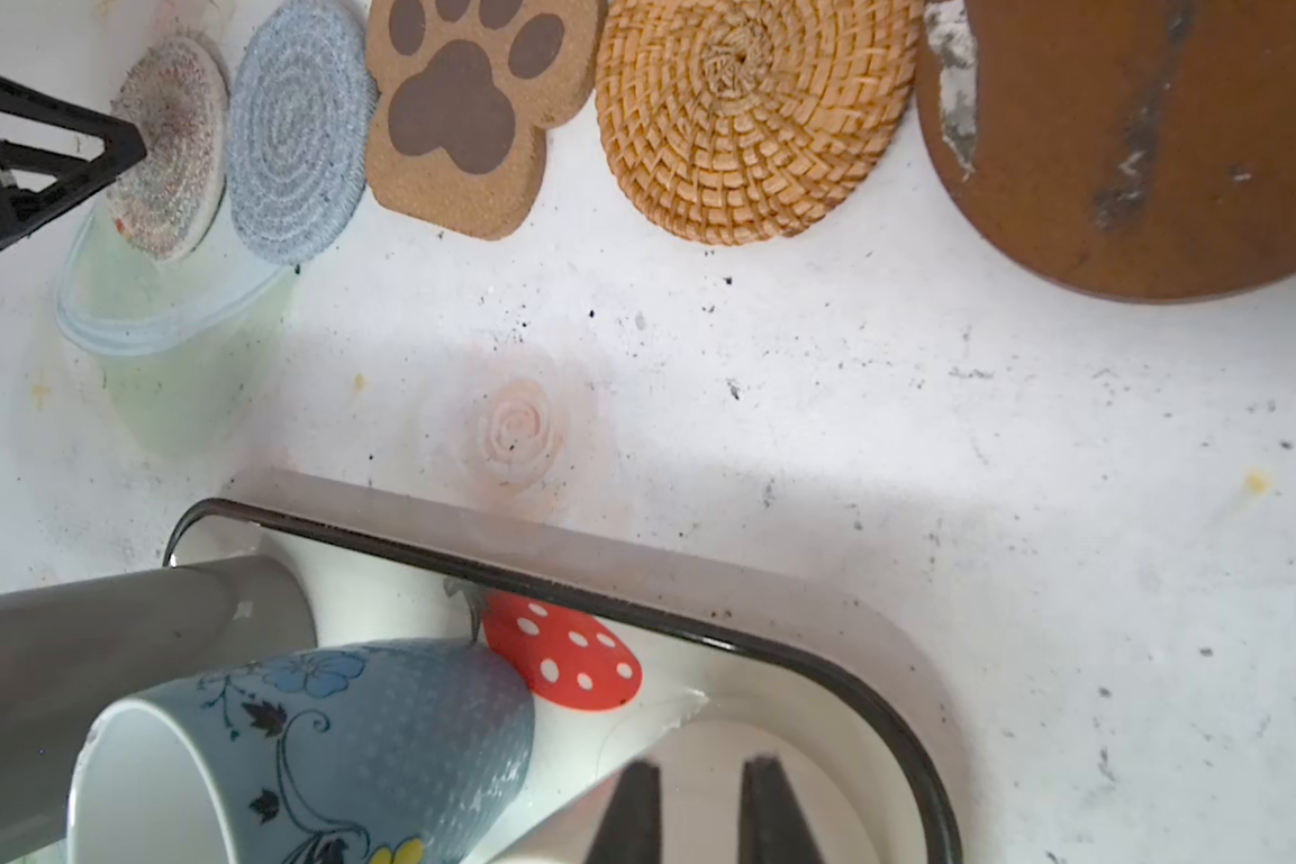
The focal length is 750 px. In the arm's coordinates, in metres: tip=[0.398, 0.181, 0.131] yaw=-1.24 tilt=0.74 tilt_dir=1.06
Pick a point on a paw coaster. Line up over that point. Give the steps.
Paw coaster: at (482, 38)
Where the gripper would land: (924, 601)
Gap right in the image: about -0.152 m
Gap up in the image: about 0.173 m
Image right, in the arm's axes = (cos(yaw), sin(yaw)) = (cos(-1.24), sin(-1.24)) = (0.325, -0.946)
Image up, in the arm's axes = (-sin(yaw), cos(yaw)) = (0.946, 0.325)
Move = gap right * image right + gap up * image up = -0.152 * (0.325, -0.946) + 0.173 * (0.946, 0.325) = (0.114, 0.200) m
Goal = tip + move = (0.398, 0.181) + (0.114, 0.200) = (0.512, 0.381) m
Distance to move = sqrt(0.114^2 + 0.200^2) = 0.230 m
Lined up to begin with (within 0.02 m)? 0.230 >= 0.02, so no
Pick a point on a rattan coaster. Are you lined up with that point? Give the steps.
Rattan coaster: at (759, 43)
Where the gripper would land: (924, 601)
Gap right in the image: about -0.043 m
Gap up in the image: about 0.146 m
Image right, in the arm's axes = (cos(yaw), sin(yaw)) = (cos(-1.24), sin(-1.24)) = (0.325, -0.946)
Image up, in the arm's axes = (-sin(yaw), cos(yaw)) = (0.946, 0.325)
Move = gap right * image right + gap up * image up = -0.043 * (0.325, -0.946) + 0.146 * (0.946, 0.325) = (0.124, 0.088) m
Goal = tip + move = (0.398, 0.181) + (0.124, 0.088) = (0.522, 0.269) m
Distance to move = sqrt(0.124^2 + 0.088^2) = 0.152 m
Lined up (within 0.02 m)? 0.152 >= 0.02, so no
